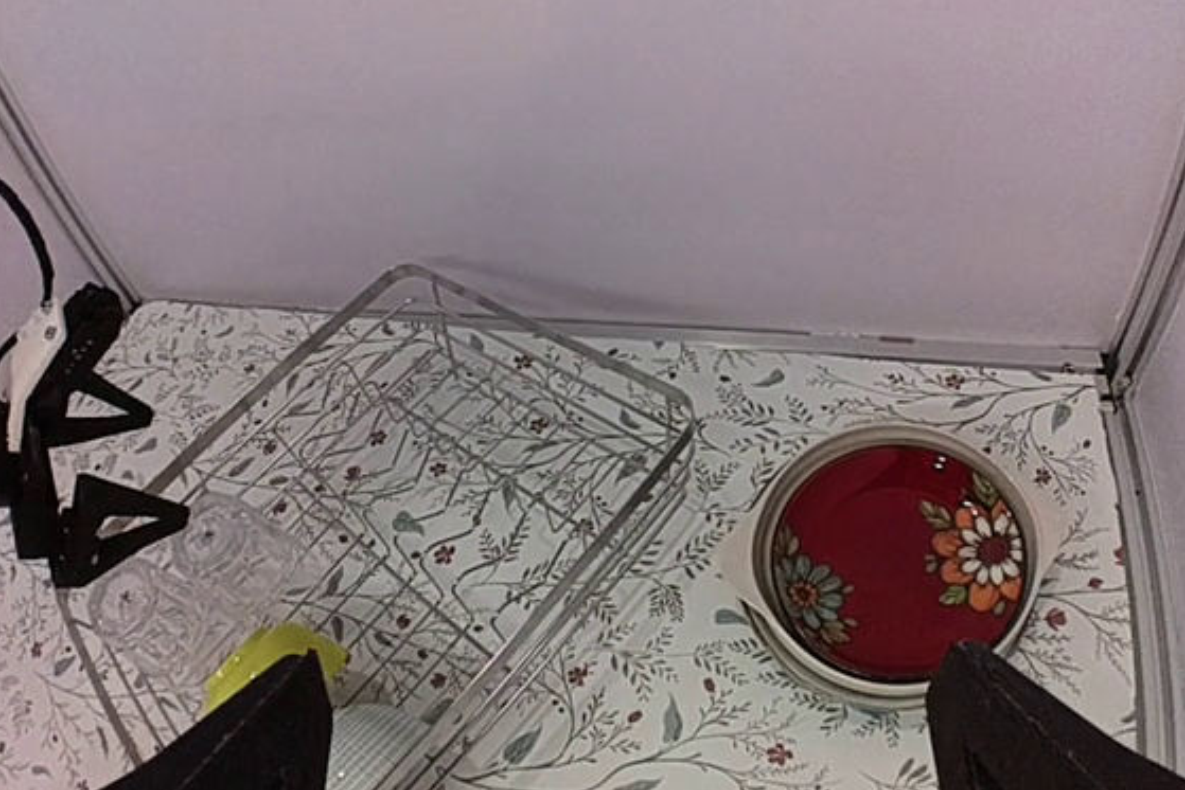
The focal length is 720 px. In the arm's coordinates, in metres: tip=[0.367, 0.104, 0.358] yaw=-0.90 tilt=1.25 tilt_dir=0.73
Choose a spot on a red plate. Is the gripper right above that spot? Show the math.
Red plate: at (897, 545)
Spot straight below the gripper: below the picture
Offset right in the picture: about 0.121 m
Offset up in the picture: about 0.171 m
Picture right, in the arm's axes = (cos(yaw), sin(yaw)) = (cos(-0.90), sin(-0.90)) = (0.622, -0.783)
Picture up, in the arm's axes = (-sin(yaw), cos(yaw)) = (0.783, 0.622)
Move = offset right * picture right + offset up * picture up = 0.121 * (0.622, -0.783) + 0.171 * (0.783, 0.622) = (0.209, 0.012) m
New position = tip + move = (0.367, 0.104) + (0.209, 0.012) = (0.576, 0.116) m
Length of the move = sqrt(0.209^2 + 0.012^2) = 0.209 m
Lined up (within 0.02 m)? 0.209 >= 0.02, so no
